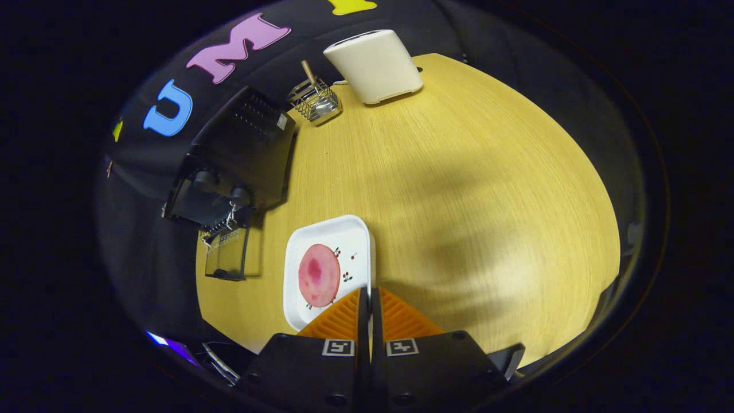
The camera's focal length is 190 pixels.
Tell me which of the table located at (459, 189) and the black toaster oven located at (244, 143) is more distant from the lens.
Looks like the black toaster oven.

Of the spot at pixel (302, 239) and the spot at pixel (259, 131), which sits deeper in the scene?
The spot at pixel (259, 131) is the more distant one.

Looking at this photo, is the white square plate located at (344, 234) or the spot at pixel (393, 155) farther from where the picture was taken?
That would be the spot at pixel (393, 155).

